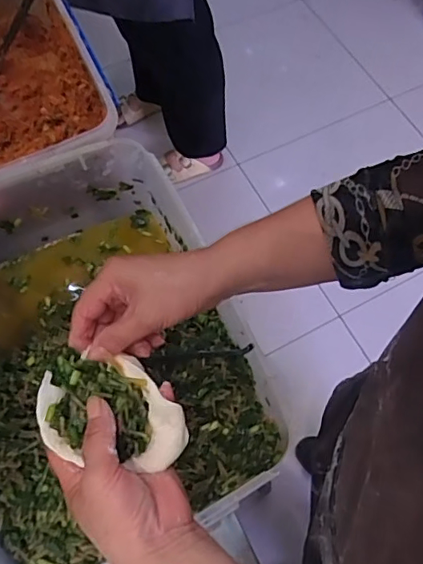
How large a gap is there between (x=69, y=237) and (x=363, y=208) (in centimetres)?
48.4

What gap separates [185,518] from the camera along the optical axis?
34.6 cm

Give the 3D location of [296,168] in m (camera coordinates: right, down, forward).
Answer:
(0.361, -0.468, 2.110)

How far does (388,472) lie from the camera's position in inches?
9.58

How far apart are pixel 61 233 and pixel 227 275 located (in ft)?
1.363

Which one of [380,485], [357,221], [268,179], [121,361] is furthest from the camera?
[268,179]

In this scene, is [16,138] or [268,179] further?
[268,179]

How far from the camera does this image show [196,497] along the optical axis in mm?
481

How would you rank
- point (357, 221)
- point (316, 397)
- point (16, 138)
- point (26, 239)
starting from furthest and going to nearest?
1. point (316, 397)
2. point (16, 138)
3. point (26, 239)
4. point (357, 221)

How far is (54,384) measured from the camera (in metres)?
0.390

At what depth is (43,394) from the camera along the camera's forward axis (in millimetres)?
386

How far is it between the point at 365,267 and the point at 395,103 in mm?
1765

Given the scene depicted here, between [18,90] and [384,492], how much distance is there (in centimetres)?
86.6

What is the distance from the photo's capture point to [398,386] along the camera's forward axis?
0.267 m

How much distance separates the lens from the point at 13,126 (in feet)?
2.639

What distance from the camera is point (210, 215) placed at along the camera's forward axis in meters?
1.787

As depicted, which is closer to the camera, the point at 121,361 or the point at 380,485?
the point at 380,485

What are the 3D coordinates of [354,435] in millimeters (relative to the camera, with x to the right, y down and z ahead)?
(94, 99, 327)

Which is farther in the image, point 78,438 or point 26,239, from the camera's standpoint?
point 26,239

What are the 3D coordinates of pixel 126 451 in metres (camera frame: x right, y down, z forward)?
(-0.060, 0.124, 0.385)

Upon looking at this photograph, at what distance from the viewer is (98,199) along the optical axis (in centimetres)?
69.6

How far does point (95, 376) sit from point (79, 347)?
0.092ft

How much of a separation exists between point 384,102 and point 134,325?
1.820 meters
